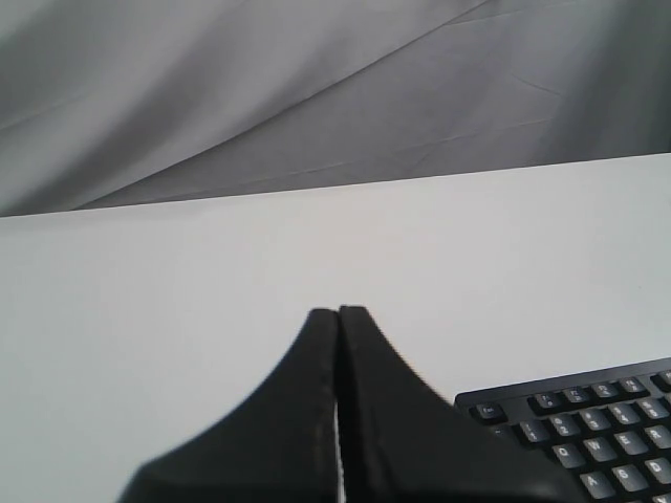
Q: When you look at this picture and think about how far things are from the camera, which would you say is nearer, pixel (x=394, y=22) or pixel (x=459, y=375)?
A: pixel (x=459, y=375)
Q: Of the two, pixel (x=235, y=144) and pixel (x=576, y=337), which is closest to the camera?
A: pixel (x=576, y=337)
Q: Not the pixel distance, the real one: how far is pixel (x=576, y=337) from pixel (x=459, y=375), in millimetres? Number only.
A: 101
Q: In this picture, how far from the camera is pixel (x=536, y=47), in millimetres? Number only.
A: 971
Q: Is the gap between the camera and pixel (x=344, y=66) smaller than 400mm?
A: Nope.
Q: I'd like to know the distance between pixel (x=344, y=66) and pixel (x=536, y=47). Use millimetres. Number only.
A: 362
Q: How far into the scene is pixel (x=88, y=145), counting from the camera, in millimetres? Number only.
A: 930
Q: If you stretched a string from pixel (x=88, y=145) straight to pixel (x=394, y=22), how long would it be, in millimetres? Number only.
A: 587
